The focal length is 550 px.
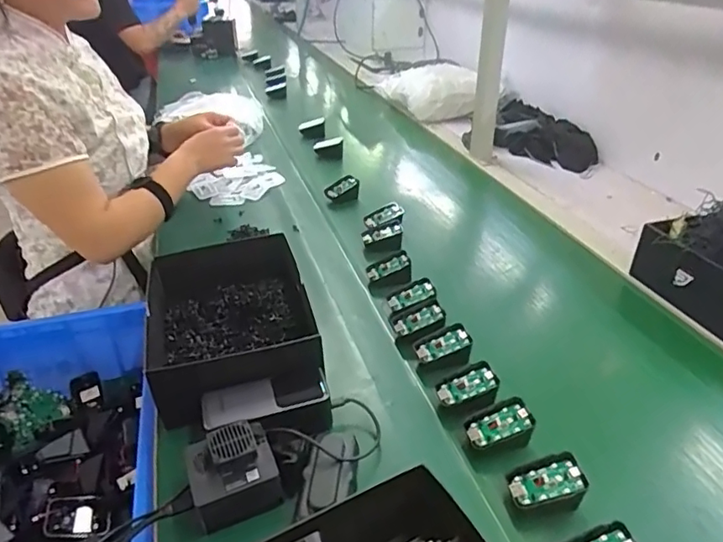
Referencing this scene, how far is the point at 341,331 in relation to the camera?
0.721 metres

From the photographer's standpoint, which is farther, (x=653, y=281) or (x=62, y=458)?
(x=653, y=281)

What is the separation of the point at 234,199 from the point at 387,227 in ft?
1.168

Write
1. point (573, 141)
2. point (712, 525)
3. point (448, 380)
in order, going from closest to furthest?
point (712, 525) → point (448, 380) → point (573, 141)

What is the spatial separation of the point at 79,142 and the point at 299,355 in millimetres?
519

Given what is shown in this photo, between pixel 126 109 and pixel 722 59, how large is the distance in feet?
3.990

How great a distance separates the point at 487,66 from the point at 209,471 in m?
0.980

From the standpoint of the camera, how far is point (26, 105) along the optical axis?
781 millimetres

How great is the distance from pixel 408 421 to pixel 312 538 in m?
0.213

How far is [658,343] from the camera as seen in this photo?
846mm

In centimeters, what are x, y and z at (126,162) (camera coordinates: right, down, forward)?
(-40.0, -18.5, 92.9)

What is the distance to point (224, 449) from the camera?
51.2 centimetres

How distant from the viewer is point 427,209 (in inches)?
44.19

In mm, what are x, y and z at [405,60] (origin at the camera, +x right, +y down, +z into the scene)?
(175, -842, 2187)

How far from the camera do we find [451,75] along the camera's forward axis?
61.74 inches

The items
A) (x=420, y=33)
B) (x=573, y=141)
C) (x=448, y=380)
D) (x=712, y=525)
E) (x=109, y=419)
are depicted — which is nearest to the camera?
(x=712, y=525)

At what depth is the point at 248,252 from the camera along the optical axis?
0.780 metres

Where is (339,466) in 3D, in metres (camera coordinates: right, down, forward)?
(-0.021, 0.188, 0.526)

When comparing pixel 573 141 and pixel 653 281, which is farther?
pixel 573 141

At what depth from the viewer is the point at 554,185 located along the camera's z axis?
120.0 centimetres

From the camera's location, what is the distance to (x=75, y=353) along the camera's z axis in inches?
34.62

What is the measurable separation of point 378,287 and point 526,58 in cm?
93.0

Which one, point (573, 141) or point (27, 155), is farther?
point (573, 141)
